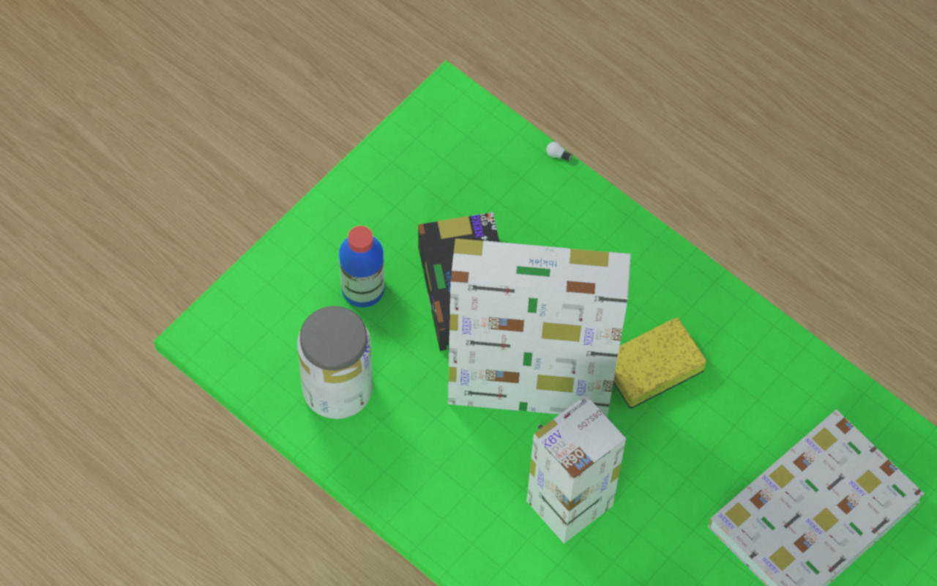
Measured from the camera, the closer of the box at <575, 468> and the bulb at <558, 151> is the box.
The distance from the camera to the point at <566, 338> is 2.64 meters.
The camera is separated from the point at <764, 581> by 2.73 meters.
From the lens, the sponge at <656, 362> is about 2.83 meters away.
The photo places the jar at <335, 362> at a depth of 2.69 meters.
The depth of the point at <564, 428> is 2.60 meters.
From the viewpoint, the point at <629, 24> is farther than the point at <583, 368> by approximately 1.29 meters.
